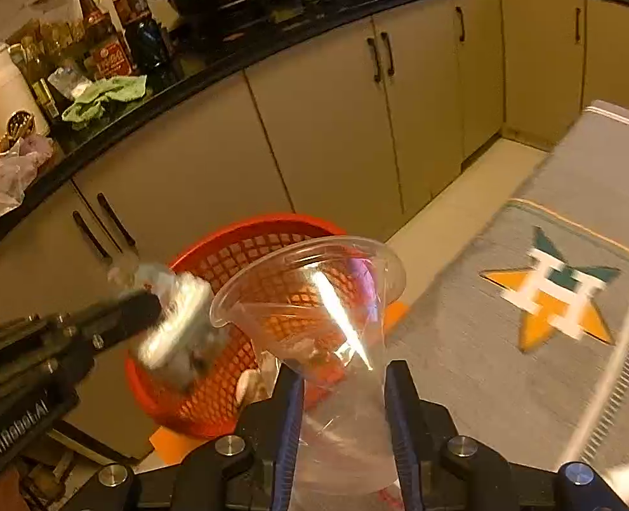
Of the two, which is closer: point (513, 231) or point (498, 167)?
point (513, 231)

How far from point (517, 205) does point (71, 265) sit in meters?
0.718

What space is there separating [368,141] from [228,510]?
105.3cm

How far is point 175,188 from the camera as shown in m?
0.728

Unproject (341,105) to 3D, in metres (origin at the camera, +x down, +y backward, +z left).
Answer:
(-0.374, -0.915, -0.062)

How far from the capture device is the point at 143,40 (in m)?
0.722

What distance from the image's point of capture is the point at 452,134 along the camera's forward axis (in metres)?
1.302

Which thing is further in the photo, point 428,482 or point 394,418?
point 394,418

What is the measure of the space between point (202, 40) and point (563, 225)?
93.8 cm

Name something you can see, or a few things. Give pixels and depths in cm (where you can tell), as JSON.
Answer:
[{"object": "clear plastic cup", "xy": [321, 327]}, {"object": "silvery wrapper", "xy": [175, 327], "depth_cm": 17.8}]

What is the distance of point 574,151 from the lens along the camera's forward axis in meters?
0.326

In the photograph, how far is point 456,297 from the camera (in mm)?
246

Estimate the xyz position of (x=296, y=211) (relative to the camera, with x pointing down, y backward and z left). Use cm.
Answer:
(-11.1, -97.3, 4.7)

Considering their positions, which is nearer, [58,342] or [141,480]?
[141,480]

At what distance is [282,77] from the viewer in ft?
2.542

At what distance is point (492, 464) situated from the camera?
0.219ft

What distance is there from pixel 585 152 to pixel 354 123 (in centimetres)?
71.6

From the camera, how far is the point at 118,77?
2.182 ft
